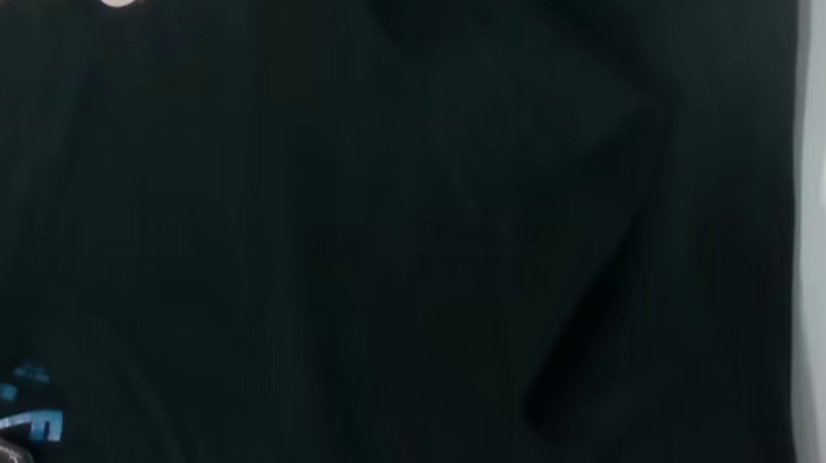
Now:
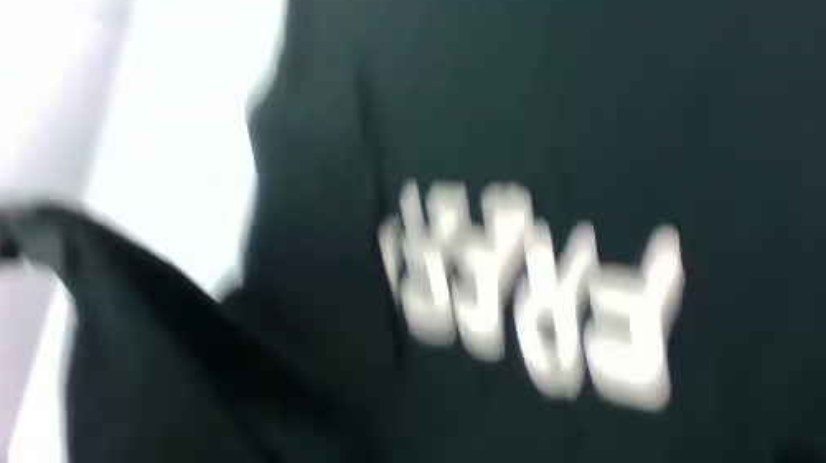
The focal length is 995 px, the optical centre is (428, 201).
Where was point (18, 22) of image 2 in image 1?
out of view
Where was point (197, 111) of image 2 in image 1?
out of view
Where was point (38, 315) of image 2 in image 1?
out of view
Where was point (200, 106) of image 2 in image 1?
out of view
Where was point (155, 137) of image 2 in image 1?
out of view
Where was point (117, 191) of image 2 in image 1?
out of view
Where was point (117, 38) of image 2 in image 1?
out of view
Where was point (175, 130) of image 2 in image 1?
out of view
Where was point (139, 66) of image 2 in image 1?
out of view
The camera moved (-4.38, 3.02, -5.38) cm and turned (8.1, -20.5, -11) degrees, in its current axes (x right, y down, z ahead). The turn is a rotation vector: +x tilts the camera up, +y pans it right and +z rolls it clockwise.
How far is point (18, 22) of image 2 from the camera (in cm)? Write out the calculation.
Same point in image 1: out of view, so can't triangulate
Depth by eye ≈ 86.8 cm
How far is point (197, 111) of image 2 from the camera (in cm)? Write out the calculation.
Same point in image 1: out of view, so can't triangulate
Depth by eye ≈ 76.5 cm
